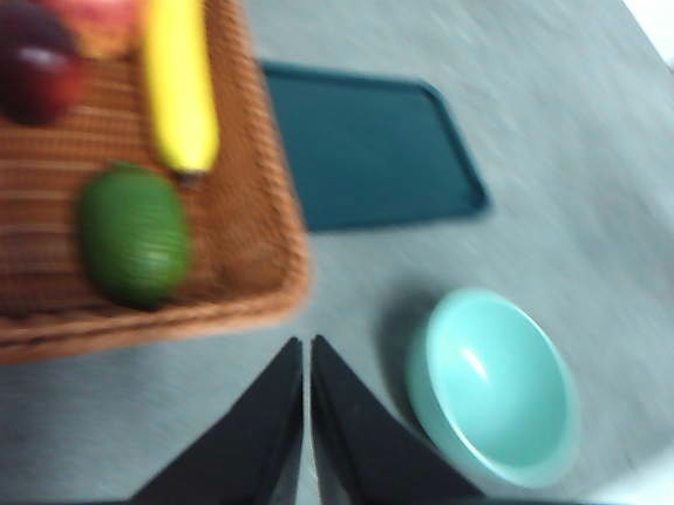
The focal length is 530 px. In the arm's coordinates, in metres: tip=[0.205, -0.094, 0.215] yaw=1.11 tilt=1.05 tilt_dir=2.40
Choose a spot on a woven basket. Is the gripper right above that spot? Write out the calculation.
Woven basket: at (263, 293)
Going straight down, the gripper lands at: (141, 496)
Error right in the picture: about 0.039 m
Error up in the picture: about 0.095 m
Picture right, in the arm's axes = (cos(yaw), sin(yaw)) = (cos(1.11), sin(1.11)) = (0.445, 0.896)
Picture up, in the arm's axes = (-sin(yaw), cos(yaw)) = (-0.896, 0.445)
Move = error right * picture right + error up * picture up = 0.039 * (0.445, 0.896) + 0.095 * (-0.896, 0.445) = (-0.068, 0.077) m
New position = tip + move = (0.205, -0.094) + (-0.068, 0.077) = (0.137, -0.017) m
Length of the move = sqrt((-0.068)^2 + 0.077^2) = 0.103 m
Lined up (within 0.02 m)? 0.103 >= 0.02, so no
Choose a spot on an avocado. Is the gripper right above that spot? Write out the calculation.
Avocado: at (135, 234)
Going straight down, the gripper lands at: (141, 496)
Error right in the picture: about -0.035 m
Error up in the picture: about 0.107 m
Picture right, in the arm's axes = (cos(yaw), sin(yaw)) = (cos(1.11), sin(1.11)) = (0.445, 0.896)
Picture up, in the arm's axes = (-sin(yaw), cos(yaw)) = (-0.896, 0.445)
Move = error right * picture right + error up * picture up = -0.035 * (0.445, 0.896) + 0.107 * (-0.896, 0.445) = (-0.111, 0.016) m
New position = tip + move = (0.205, -0.094) + (-0.111, 0.016) = (0.094, -0.078) m
Length of the move = sqrt((-0.111)^2 + 0.016^2) = 0.112 m
Lined up (within 0.02 m)? 0.112 >= 0.02, so no
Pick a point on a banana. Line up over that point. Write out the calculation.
Banana: at (181, 59)
Going straight down, the gripper lands at: (141, 496)
Error right in the picture: about -0.031 m (as if seen from straight overhead; perspective puts the point's pixel right of the landing spot)
Error up in the picture: about 0.249 m
Picture right, in the arm's axes = (cos(yaw), sin(yaw)) = (cos(1.11), sin(1.11)) = (0.445, 0.896)
Picture up, in the arm's axes = (-sin(yaw), cos(yaw)) = (-0.896, 0.445)
Move = error right * picture right + error up * picture up = -0.031 * (0.445, 0.896) + 0.249 * (-0.896, 0.445) = (-0.237, 0.083) m
New position = tip + move = (0.205, -0.094) + (-0.237, 0.083) = (-0.032, -0.011) m
Length of the move = sqrt((-0.237)^2 + 0.083^2) = 0.251 m
Lined up already (within 0.02 m)? 0.251 >= 0.02, so no
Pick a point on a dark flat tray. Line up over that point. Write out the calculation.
Dark flat tray: at (362, 149)
Going straight down, the gripper lands at: (141, 496)
Error right in the picture: about 0.142 m
Error up in the picture: about 0.286 m
Picture right, in the arm's axes = (cos(yaw), sin(yaw)) = (cos(1.11), sin(1.11)) = (0.445, 0.896)
Picture up, in the arm's axes = (-sin(yaw), cos(yaw)) = (-0.896, 0.445)
Move = error right * picture right + error up * picture up = 0.142 * (0.445, 0.896) + 0.286 * (-0.896, 0.445) = (-0.193, 0.255) m
New position = tip + move = (0.205, -0.094) + (-0.193, 0.255) = (0.012, 0.161) m
Length of the move = sqrt((-0.193)^2 + 0.255^2) = 0.320 m
Lined up already (within 0.02 m)? 0.320 >= 0.02, so no
